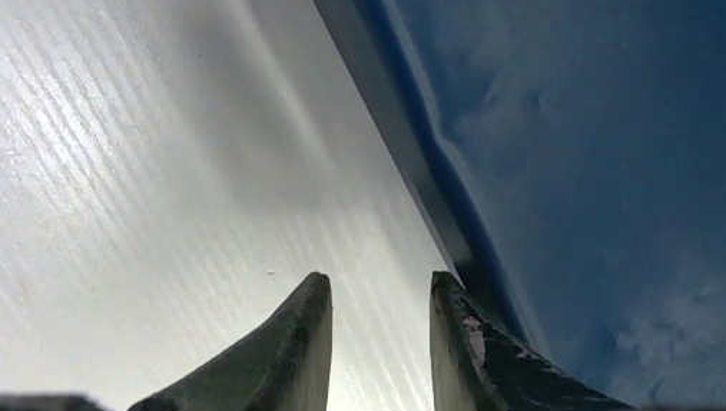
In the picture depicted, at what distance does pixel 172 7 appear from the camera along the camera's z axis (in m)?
0.144

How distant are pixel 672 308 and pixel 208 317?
0.120 metres

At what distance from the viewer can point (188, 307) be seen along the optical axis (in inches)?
6.84

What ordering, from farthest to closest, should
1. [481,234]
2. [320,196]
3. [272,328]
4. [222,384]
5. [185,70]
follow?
[320,196] > [185,70] > [481,234] > [272,328] > [222,384]

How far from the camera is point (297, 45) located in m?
0.153

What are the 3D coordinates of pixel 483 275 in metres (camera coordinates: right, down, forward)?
(0.026, 0.015, 0.133)

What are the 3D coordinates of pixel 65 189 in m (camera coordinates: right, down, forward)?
(-0.073, -0.004, 0.154)

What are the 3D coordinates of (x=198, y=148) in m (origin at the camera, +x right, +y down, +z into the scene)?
(-0.041, -0.014, 0.158)

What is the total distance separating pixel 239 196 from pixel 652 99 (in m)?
0.103

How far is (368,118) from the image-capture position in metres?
0.165

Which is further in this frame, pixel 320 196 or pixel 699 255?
pixel 320 196

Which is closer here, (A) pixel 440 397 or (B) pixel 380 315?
(A) pixel 440 397

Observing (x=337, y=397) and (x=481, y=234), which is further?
(x=337, y=397)

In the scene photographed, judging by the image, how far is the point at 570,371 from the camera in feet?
0.436

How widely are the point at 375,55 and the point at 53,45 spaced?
0.075m

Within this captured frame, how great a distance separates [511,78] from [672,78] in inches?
1.42

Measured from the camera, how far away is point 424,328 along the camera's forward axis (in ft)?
0.642

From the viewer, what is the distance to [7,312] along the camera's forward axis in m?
0.163

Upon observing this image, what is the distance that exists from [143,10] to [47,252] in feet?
0.216

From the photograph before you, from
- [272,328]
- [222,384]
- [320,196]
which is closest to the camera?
[222,384]

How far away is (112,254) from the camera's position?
163mm

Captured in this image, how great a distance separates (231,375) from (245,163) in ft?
0.276

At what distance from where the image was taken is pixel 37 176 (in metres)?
0.151
